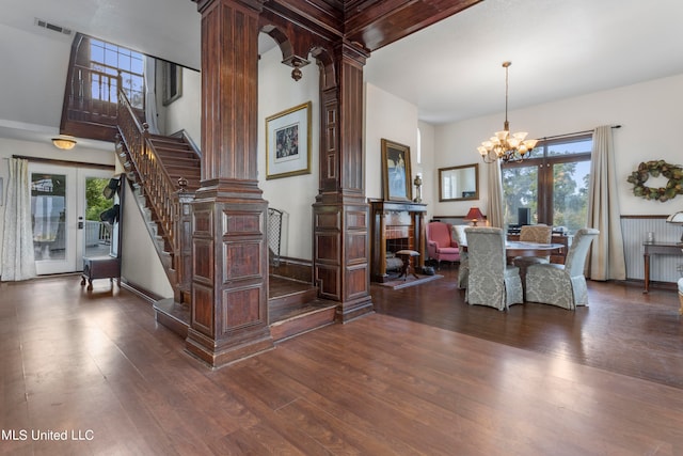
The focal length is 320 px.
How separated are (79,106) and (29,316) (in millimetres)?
4050

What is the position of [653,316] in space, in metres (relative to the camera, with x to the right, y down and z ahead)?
(3.40, 0.97, 3.51)

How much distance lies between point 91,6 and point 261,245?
10.5 ft

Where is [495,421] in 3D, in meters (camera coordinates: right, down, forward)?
(0.81, 1.02, 1.69)

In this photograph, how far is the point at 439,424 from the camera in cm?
167

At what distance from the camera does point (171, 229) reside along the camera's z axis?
387cm

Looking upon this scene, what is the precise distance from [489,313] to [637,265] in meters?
3.67

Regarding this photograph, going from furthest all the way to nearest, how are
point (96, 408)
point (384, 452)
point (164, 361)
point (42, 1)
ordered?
point (42, 1), point (164, 361), point (96, 408), point (384, 452)

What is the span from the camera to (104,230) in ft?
23.5

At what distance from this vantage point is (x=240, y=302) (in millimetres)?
2518

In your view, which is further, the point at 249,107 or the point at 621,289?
the point at 621,289

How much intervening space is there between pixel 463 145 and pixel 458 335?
5.64 m

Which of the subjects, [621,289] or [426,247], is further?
[426,247]

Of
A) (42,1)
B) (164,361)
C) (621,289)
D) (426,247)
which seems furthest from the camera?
(426,247)

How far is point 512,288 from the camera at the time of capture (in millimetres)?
3918

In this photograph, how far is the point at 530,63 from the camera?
4625mm

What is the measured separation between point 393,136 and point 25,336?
5469 millimetres

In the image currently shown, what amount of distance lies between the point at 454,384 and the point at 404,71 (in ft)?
14.5

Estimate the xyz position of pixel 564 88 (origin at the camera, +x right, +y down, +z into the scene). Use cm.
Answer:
(382, -240, 553)

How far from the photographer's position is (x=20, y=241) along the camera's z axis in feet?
19.2

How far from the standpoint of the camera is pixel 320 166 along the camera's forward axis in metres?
3.72

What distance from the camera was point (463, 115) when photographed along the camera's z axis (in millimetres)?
7117

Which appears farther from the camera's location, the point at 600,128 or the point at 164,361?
the point at 600,128
